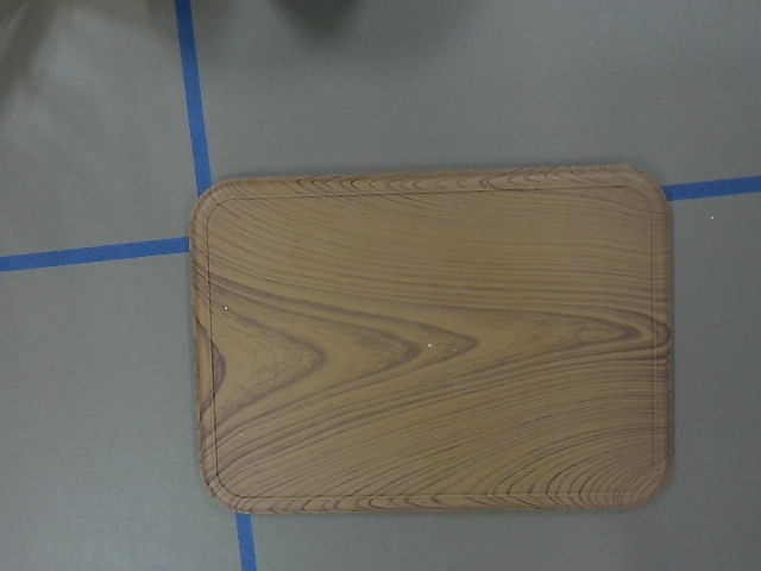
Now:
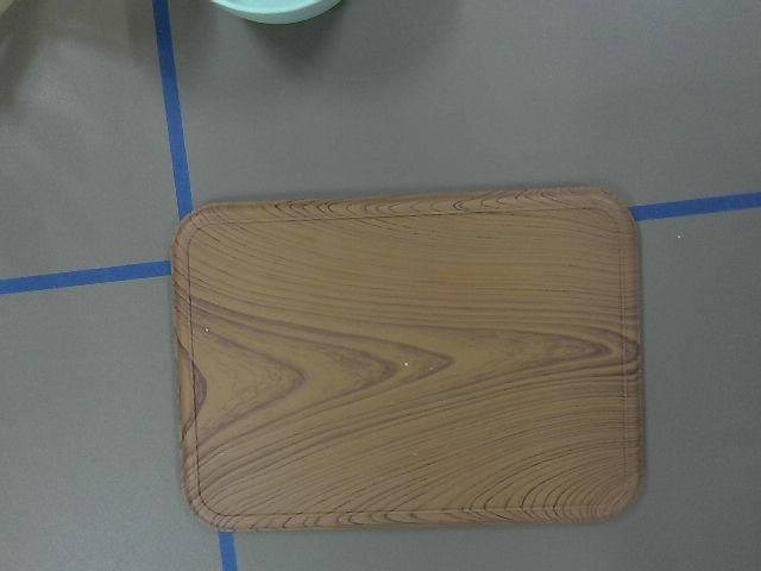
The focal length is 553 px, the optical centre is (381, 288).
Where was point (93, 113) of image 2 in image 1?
[110, 85]
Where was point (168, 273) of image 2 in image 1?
[186, 249]
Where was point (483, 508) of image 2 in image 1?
[506, 493]
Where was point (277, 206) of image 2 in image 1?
[298, 182]
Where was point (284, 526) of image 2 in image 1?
[303, 508]
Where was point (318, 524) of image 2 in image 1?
[337, 507]
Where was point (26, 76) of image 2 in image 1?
[42, 47]
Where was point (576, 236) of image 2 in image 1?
[606, 215]
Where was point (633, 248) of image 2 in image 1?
[665, 228]
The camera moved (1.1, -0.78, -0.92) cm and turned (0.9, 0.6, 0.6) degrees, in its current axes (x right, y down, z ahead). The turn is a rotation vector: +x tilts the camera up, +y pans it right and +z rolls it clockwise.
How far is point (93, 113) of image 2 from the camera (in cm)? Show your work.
Match in image 1: (110, 85)
Lens distortion: small
Without the rotation = (110, 85) rotated by (-0.9, -0.6, -0.6) degrees = (102, 97)
Disparity in y = 97 − 113 = -16 px
Pixels from centre = 97 − 288 = -191 px
Depth = (focal length × move down − pixels from centre × move ahead) ÷ disparity = (553 × (-0.78) − (-191) × (-0.92)) ÷ (-16) = (-431.34 − 175.72) ÷ (-16) = -607.06 ÷ (-16) = 37.9 cm
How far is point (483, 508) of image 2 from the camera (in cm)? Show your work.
Match in image 1: (506, 493)
Lens distortion: small
Without the rotation = (506, 493) rotated by (-0.9, -0.6, -0.6) degrees = (503, 501)
Disparity in x = 503 − 483 = 20 px
Pixels from centre = 503 − 381 = 122 px
Depth = (focal length × move right − pixels from centre × move ahead) ÷ disparity = (553 × 1.1 − 122 × (-0.92)) ÷ 20 = (608.3 − (-112.24)) ÷ 20 = 720.54 ÷ 20 = 36.0 cm
